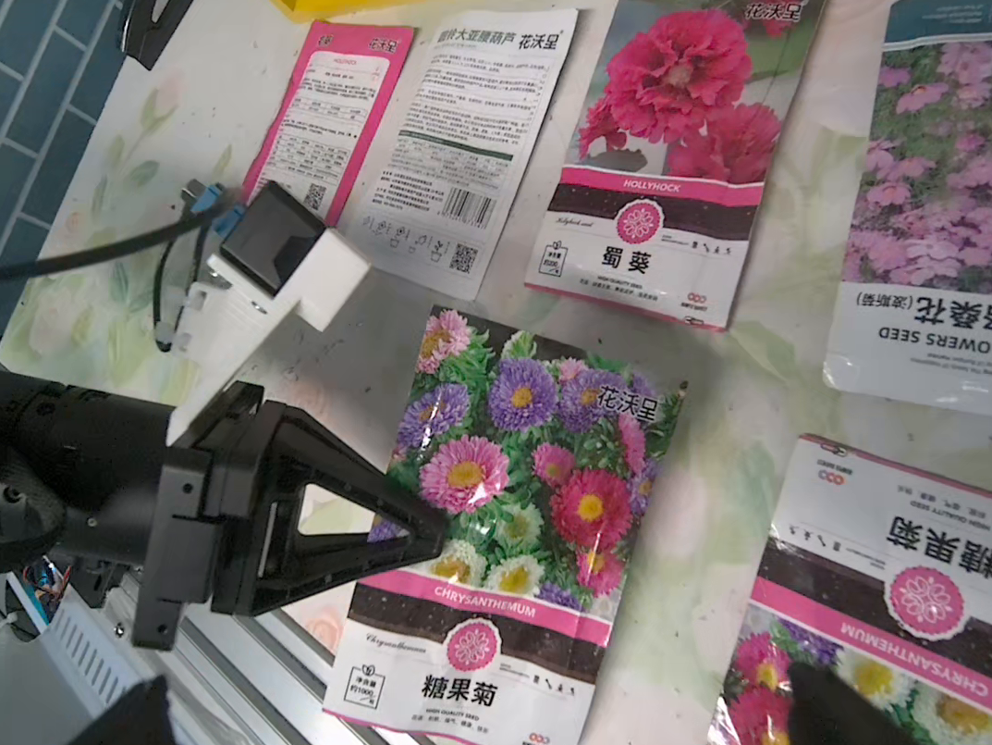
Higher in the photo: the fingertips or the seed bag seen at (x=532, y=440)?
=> the seed bag seen at (x=532, y=440)
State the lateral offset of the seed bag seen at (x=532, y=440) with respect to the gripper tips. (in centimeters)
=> right by 2.6
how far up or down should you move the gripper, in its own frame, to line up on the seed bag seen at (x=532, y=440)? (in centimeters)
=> down by 5.5
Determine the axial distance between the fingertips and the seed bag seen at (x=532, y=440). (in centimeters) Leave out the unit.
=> 14.3
